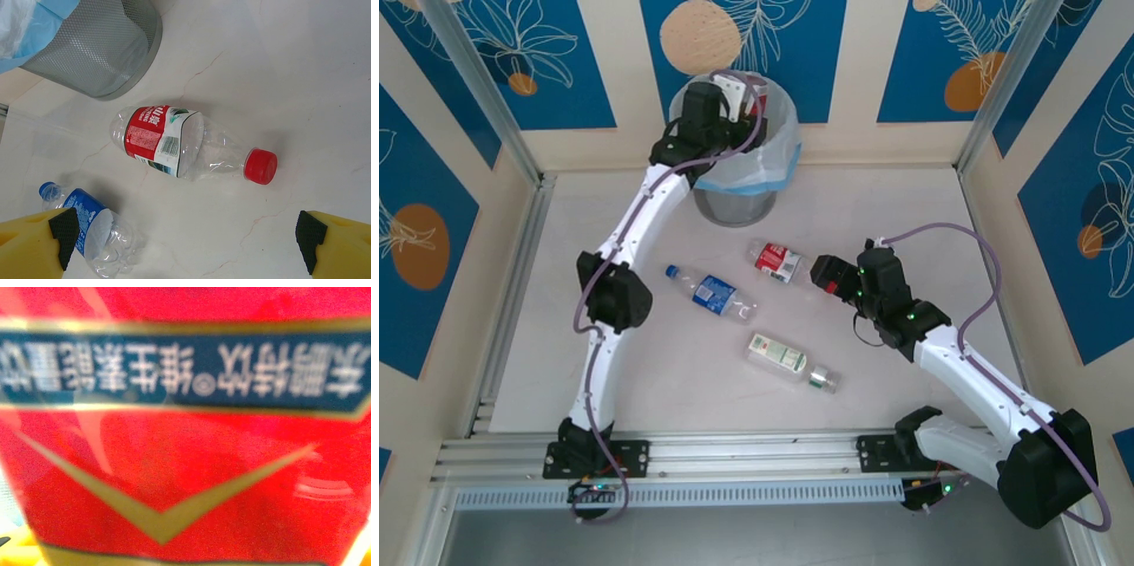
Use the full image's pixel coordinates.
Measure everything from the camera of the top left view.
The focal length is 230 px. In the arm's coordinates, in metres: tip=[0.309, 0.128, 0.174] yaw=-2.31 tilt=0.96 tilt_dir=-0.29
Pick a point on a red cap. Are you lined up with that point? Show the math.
Red cap: at (260, 166)
Spot straight below the gripper: (273, 224)
Error right in the image ~ 0.004 m
Error up in the image ~ 0.047 m
Image right, in the arm's axes = (cos(yaw), sin(yaw)) = (cos(-2.31), sin(-2.31)) = (-0.674, -0.739)
Image up, in the arm's axes = (-sin(yaw), cos(yaw)) = (0.739, -0.674)
Move = error right * image right + error up * image up = 0.004 * (-0.674, -0.739) + 0.047 * (0.739, -0.674) = (0.032, -0.035) m
Goal = tip + move = (0.309, 0.128) + (0.032, -0.035) = (0.341, 0.093) m
Length of the move = sqrt(0.032**2 + (-0.035)**2) = 0.047 m
Lined up (within 0.02 m)? 0.047 >= 0.02, so no
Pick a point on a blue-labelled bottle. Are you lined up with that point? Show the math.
Blue-labelled bottle: at (87, 223)
Spot straight below the gripper: (273, 224)
Error right in the image ~ -0.225 m
Error up in the image ~ 0.000 m
Image right, in the arm's axes = (cos(yaw), sin(yaw)) = (cos(-2.31), sin(-2.31)) = (-0.674, -0.739)
Image up, in the arm's axes = (-sin(yaw), cos(yaw)) = (0.739, -0.674)
Move = error right * image right + error up * image up = -0.225 * (-0.674, -0.739) + 0.000 * (0.739, -0.674) = (0.152, 0.166) m
Goal = tip + move = (0.309, 0.128) + (0.152, 0.166) = (0.461, 0.294) m
Length of the move = sqrt(0.152**2 + 0.166**2) = 0.225 m
Lined up (within 0.02 m)? 0.225 >= 0.02, so no
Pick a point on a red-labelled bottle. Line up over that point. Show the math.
Red-labelled bottle: at (162, 142)
Spot straight below the gripper: (273, 224)
Error right in the image ~ -0.108 m
Error up in the image ~ 0.092 m
Image right, in the arm's axes = (cos(yaw), sin(yaw)) = (cos(-2.31), sin(-2.31)) = (-0.674, -0.739)
Image up, in the arm's axes = (-sin(yaw), cos(yaw)) = (0.739, -0.674)
Move = error right * image right + error up * image up = -0.108 * (-0.674, -0.739) + 0.092 * (0.739, -0.674) = (0.141, 0.018) m
Goal = tip + move = (0.309, 0.128) + (0.141, 0.018) = (0.450, 0.146) m
Length of the move = sqrt(0.141**2 + 0.018**2) = 0.142 m
Lined up before the move (within 0.02 m)? 0.142 >= 0.02, so no
